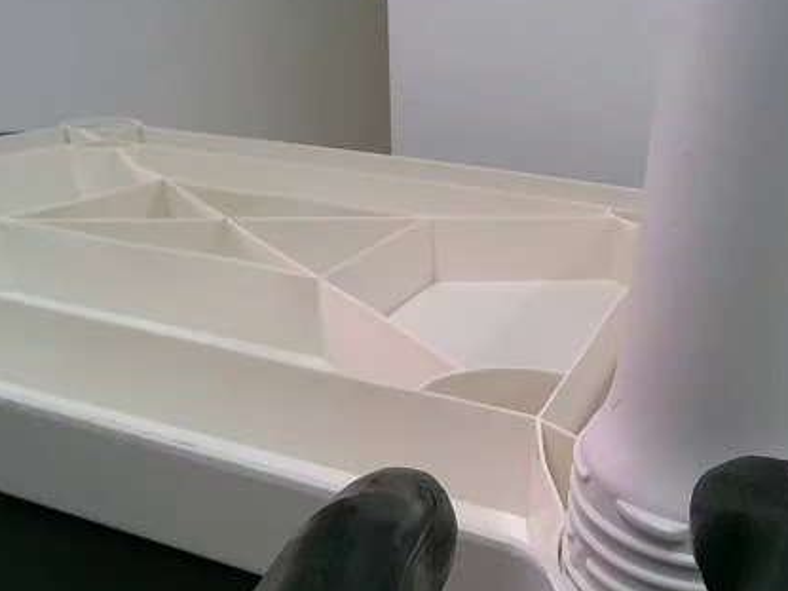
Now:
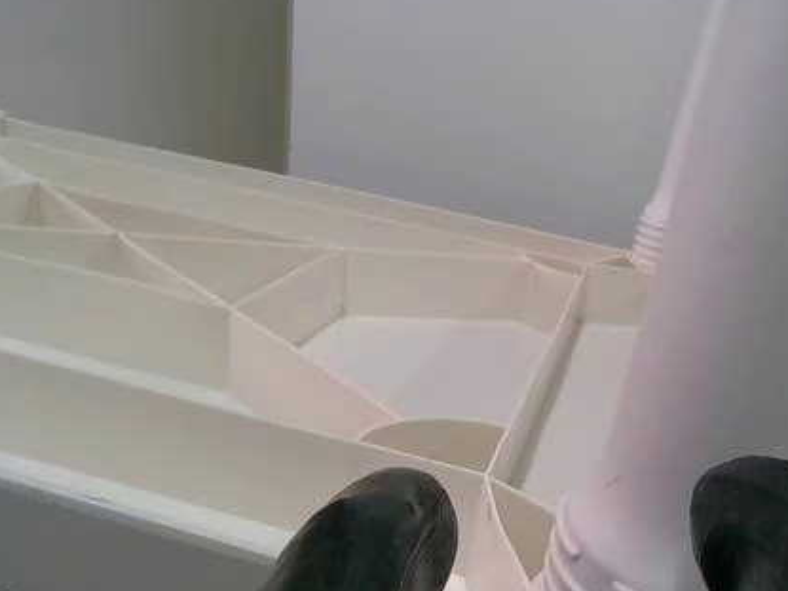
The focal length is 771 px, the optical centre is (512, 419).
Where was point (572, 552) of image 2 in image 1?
[583, 474]
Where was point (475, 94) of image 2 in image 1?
[564, 54]
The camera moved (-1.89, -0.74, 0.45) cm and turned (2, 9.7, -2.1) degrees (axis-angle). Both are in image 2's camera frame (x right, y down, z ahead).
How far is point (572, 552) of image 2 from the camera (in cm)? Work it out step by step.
In image 1: (583, 474)
Lens distortion: small
With the camera's turn undone = (583, 474) rotated by (-2, -9.7, 2.1) degrees = (450, 501)
Disparity in x = 450 − 572 = -122 px
Pixels from centre = 450 − 512 = -62 px
Depth = (focal length × move right − pixels from centre × move ahead) / disparity = (771 × (-1.89) − (-62) × 0.45) / (-122) = (-1457.19 − (-27.9)) / (-122) = -1429.29 / (-122) = 11.7 cm
